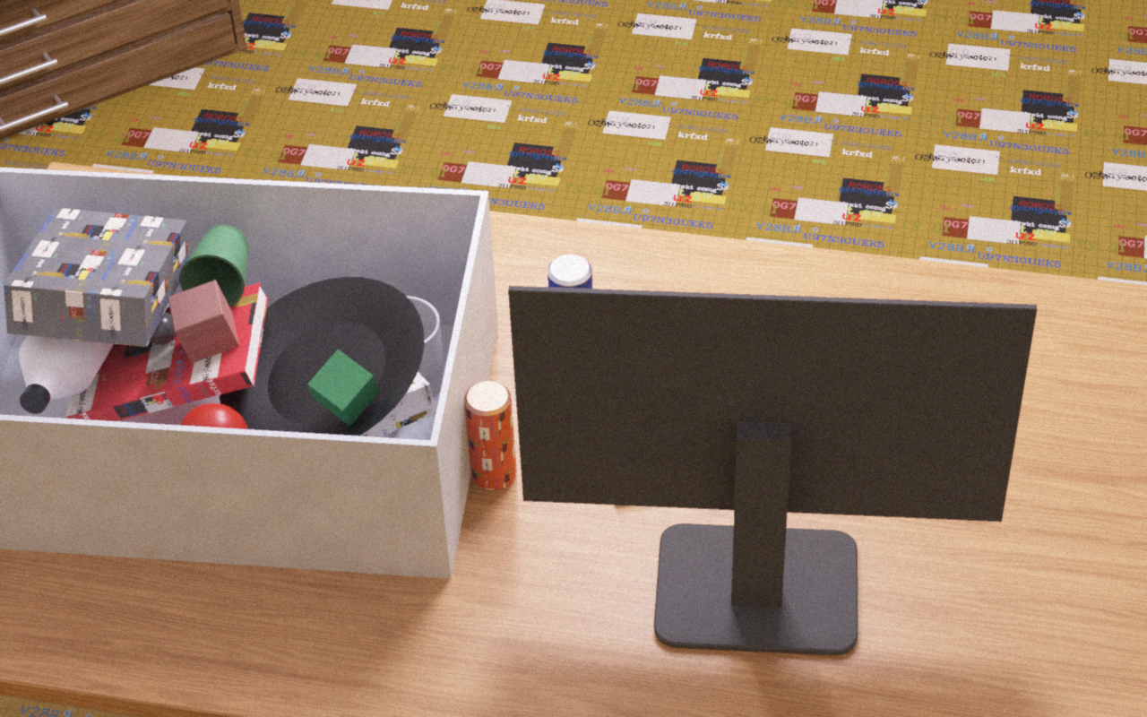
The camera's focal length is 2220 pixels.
Query: Range to the block at (203, 322)? Tell me briefly.
Result: The block at (203, 322) sits about 248 cm away.
Query: What's the range from the camera to the box at (96, 277)? Tell me briefly.
Result: About 246 cm from the camera.
Query: How far away from the viewer does the spot at (881, 356) sit? Tell me briefly.
Result: I'd say 216 cm.
Query: what is distance of the spot at (1004, 282) to the camera
Tell me briefly.
Result: Roughly 277 cm from the viewpoint.
Query: Depth to the spot at (954, 499), please. Tell me briefly.
Result: That's 230 cm.
